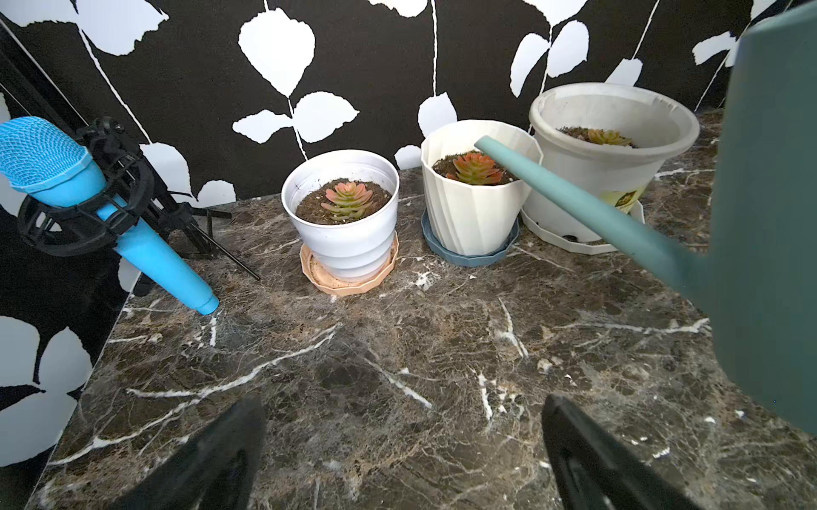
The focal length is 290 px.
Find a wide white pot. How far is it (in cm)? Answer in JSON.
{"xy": [350, 248], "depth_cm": 30.6}
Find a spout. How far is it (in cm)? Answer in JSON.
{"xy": [639, 245], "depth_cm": 17.9}
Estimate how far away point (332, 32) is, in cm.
40.2
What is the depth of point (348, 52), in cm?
42.3
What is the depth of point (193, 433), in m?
0.278
